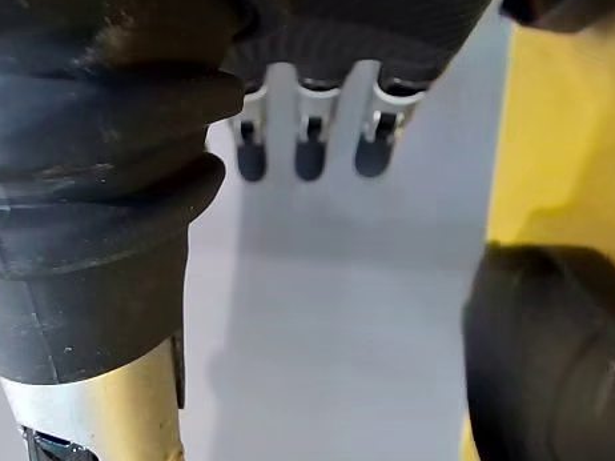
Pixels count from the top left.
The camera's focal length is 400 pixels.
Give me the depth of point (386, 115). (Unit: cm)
It's 14 centimeters away.

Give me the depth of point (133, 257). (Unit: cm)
It's 7 centimeters away.

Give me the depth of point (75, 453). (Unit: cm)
It's 8 centimeters away.

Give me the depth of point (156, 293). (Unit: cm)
It's 8 centimeters away.

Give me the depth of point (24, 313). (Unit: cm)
It's 7 centimeters away.

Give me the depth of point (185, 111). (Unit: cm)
It's 6 centimeters away.

